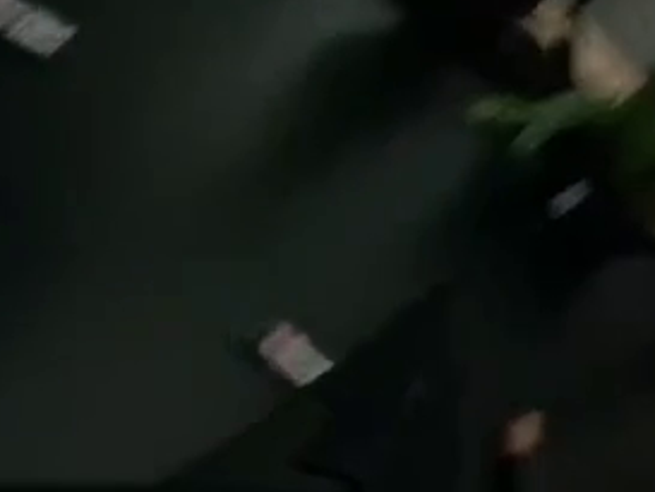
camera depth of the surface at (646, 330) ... 50.9 centimetres
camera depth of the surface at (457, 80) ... 49.5 centimetres
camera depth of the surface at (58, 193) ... 30.3 centimetres
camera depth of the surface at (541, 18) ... 54.0 centimetres
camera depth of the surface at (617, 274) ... 51.8 centimetres
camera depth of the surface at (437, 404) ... 8.5 centimetres
